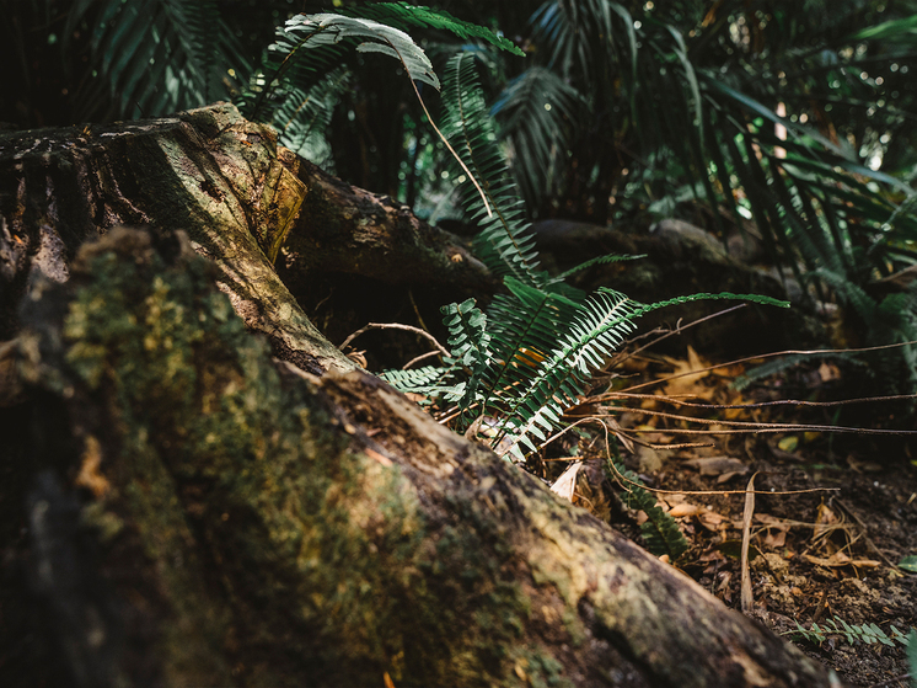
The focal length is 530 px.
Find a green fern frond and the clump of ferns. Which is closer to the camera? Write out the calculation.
Green fern frond: at (489, 174), depth ≈ 75.0 cm
Clump of ferns: at (530, 312), depth ≈ 55.9 cm
Compare the depths: 55.9 < 75.0
Answer: clump of ferns
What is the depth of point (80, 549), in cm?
27.3
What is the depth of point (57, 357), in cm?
29.3
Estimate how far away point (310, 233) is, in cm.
68.8
